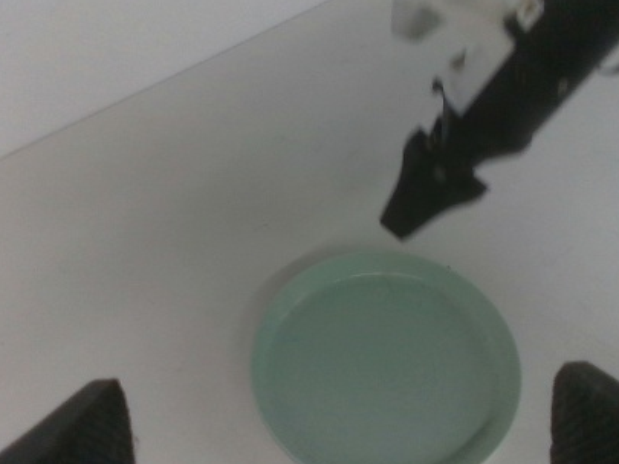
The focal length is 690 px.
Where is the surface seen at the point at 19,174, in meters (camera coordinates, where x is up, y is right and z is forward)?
(0.053, -0.268, 0.649)

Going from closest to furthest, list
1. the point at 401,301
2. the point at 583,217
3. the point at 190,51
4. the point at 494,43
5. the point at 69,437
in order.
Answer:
the point at 69,437 < the point at 494,43 < the point at 401,301 < the point at 583,217 < the point at 190,51

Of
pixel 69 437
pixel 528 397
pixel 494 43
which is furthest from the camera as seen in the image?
pixel 528 397

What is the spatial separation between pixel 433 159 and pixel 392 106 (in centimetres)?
33.4

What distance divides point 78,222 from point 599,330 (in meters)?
0.444

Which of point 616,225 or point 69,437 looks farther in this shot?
point 616,225

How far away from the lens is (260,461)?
1.532 ft

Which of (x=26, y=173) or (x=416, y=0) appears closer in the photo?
(x=416, y=0)

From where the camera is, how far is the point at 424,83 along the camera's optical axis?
0.750 meters

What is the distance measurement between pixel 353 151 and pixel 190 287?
0.219m

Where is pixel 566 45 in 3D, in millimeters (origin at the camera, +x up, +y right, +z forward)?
(96, 131, 355)

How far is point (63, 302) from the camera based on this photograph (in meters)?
0.558

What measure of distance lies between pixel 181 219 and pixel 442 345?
0.253 meters

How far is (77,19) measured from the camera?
611mm

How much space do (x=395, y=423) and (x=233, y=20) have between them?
1.512ft

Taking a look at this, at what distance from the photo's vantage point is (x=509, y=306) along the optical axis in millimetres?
556

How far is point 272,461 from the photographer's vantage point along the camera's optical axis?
467mm

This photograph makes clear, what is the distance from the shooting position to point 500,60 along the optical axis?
374mm

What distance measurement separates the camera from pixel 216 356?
52.5 cm

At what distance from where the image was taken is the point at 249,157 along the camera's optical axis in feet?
2.198

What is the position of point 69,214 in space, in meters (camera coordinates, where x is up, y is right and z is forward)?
(0.015, -0.212, 0.619)

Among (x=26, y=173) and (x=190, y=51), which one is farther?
(x=190, y=51)

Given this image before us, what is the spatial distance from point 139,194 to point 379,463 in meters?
0.326
